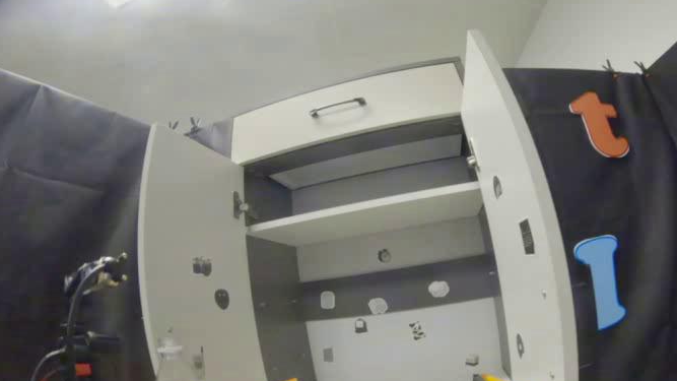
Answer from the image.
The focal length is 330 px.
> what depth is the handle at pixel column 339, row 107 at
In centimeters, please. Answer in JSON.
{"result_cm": 68.8}
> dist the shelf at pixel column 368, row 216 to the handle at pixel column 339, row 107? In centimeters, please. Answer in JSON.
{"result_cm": 27.5}
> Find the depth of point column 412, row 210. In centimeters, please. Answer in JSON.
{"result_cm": 63.9}
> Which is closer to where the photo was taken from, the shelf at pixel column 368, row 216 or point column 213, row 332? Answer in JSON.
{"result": "point column 213, row 332"}
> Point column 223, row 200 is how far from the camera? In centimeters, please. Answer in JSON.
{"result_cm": 59.8}
